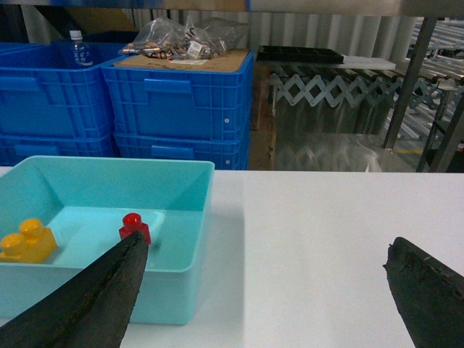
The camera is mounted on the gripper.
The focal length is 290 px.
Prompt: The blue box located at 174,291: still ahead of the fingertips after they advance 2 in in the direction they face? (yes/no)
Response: Yes.

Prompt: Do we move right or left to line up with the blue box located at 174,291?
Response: Left.

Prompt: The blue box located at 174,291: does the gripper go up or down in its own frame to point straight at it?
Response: Down.

